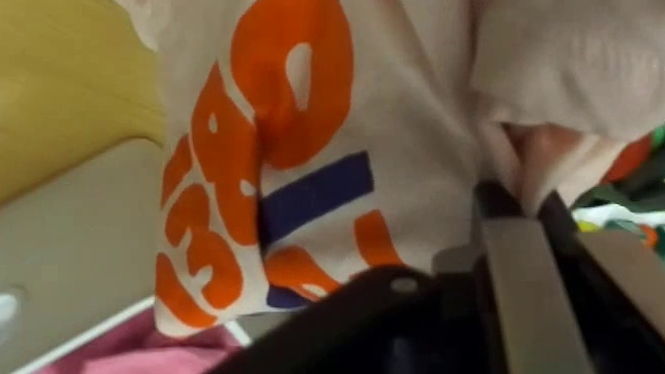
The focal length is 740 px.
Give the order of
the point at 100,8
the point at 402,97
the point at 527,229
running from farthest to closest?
the point at 100,8, the point at 402,97, the point at 527,229

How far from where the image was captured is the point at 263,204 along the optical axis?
0.19m

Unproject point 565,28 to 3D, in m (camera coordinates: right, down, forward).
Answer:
(0.044, -0.030, 0.135)

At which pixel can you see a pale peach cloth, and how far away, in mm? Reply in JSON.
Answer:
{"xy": [381, 96], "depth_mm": 167}

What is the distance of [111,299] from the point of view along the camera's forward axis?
38.1 centimetres

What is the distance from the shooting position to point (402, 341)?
0.11 metres

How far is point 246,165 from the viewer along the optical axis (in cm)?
19.1

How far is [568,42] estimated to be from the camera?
135mm

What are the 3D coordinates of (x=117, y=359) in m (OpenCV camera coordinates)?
(-0.138, 0.111, 0.504)

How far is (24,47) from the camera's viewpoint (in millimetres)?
427

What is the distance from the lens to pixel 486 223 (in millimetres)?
138

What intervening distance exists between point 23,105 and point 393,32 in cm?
34.7

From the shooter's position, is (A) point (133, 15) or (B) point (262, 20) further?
(A) point (133, 15)

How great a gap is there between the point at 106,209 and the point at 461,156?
32.1 cm

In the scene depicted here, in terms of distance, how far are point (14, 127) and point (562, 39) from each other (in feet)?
1.30

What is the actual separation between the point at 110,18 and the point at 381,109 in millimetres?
308

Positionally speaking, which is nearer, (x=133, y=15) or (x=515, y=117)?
(x=515, y=117)

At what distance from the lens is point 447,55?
0.501ft
